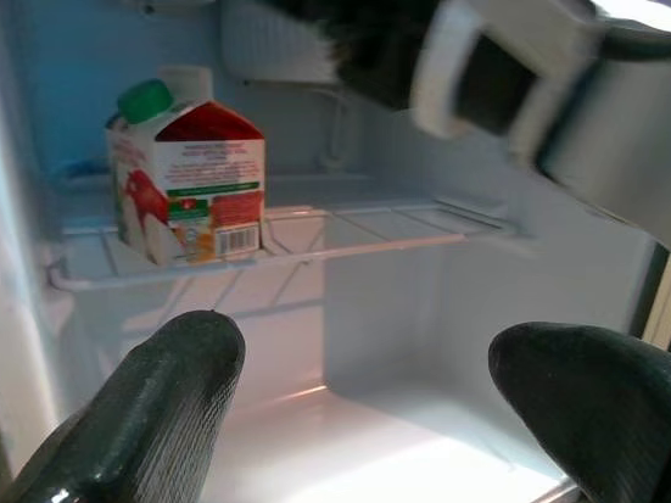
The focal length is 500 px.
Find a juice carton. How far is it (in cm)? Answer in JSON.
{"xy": [188, 183], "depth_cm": 27.8}
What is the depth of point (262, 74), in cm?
41.2
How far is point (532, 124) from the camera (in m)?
0.134
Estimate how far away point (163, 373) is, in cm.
7.0
